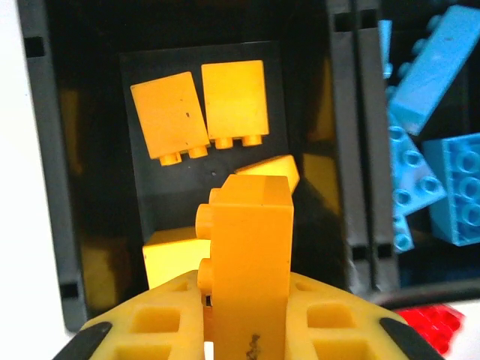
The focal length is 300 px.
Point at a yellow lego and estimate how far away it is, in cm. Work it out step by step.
Location: (234, 85)
Opposite edges: (231, 62), (239, 138)
Apparent size = √((239 - 231)² + (138 - 62)²) = 76 px
Physical size ≈ 3.9 cm
Depth = focal length × physical size / apparent size = 300 × 3.9 / 76 = 15.4 cm
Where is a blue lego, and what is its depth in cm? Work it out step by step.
Location: (444, 52)
Opposite edges: (412, 51), (454, 77)
Apparent size = √((454 - 412)² + (77 - 51)²) = 49 px
Physical size ≈ 2.8 cm
Depth = focal length × physical size / apparent size = 300 × 2.8 / 49 = 17.1 cm
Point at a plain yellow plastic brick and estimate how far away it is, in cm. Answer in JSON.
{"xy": [282, 165], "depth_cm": 15.6}
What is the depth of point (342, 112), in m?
0.112
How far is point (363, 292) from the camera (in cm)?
11.7
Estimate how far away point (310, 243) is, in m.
0.163
